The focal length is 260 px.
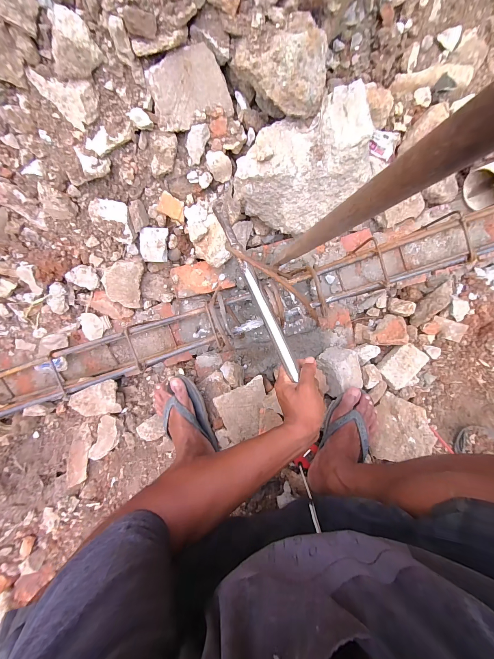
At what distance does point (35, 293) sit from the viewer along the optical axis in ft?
2.01

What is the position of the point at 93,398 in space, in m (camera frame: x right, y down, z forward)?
(-0.380, 0.172, 0.656)

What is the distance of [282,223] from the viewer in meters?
0.57

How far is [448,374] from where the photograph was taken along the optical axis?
0.65 metres

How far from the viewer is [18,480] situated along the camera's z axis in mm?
631

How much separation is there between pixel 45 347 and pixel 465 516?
0.83m

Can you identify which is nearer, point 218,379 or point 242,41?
point 242,41

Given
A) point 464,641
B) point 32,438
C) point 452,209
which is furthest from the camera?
point 32,438

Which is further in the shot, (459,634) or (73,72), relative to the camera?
(73,72)

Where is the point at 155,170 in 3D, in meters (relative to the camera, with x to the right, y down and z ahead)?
(-0.183, -0.319, 0.532)

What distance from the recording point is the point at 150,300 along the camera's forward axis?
66.2 cm

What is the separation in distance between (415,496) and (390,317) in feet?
1.37

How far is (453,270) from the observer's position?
65.2cm

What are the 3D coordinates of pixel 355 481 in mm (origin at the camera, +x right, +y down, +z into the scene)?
(192, 269, 468)

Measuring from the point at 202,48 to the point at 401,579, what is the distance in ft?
2.42

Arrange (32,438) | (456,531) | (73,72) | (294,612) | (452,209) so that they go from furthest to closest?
(32,438)
(452,209)
(73,72)
(456,531)
(294,612)

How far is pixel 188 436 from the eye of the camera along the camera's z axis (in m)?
0.57

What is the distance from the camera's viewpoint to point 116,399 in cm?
65.9

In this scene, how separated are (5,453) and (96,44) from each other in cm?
89.1

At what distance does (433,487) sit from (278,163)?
0.56 meters

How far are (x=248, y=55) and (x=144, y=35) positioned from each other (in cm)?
15.9

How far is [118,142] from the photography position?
0.49m
